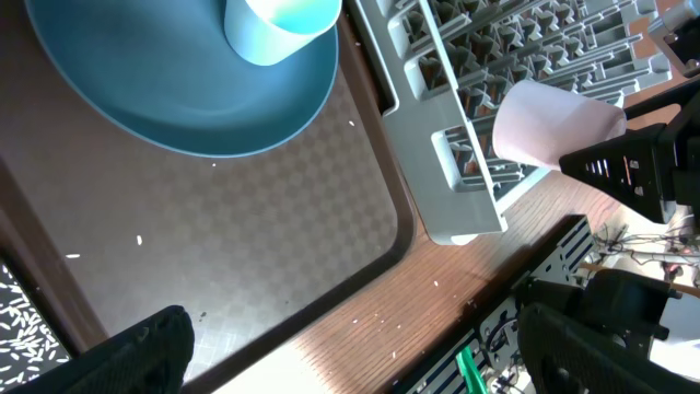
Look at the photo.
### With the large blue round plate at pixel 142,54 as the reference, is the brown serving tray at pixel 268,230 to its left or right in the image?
right

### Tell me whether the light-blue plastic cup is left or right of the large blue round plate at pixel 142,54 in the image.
right

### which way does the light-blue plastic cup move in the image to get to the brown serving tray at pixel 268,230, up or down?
down

